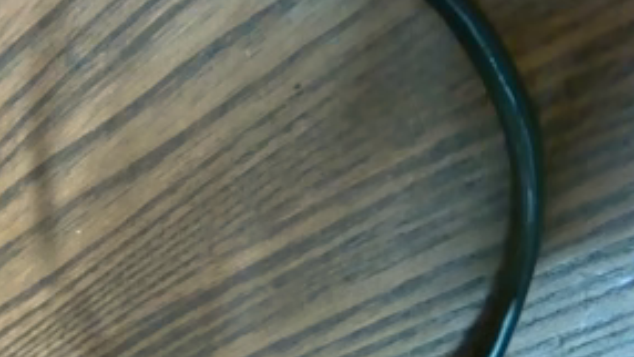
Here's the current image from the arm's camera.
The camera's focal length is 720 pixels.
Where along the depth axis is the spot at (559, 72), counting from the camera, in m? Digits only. 0.12
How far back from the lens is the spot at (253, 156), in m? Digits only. 0.13
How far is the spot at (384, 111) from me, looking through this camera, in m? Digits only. 0.13
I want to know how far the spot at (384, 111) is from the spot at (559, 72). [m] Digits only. 0.03
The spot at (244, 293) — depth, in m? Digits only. 0.14
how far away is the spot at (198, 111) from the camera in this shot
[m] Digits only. 0.13
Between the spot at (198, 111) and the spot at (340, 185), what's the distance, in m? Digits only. 0.03
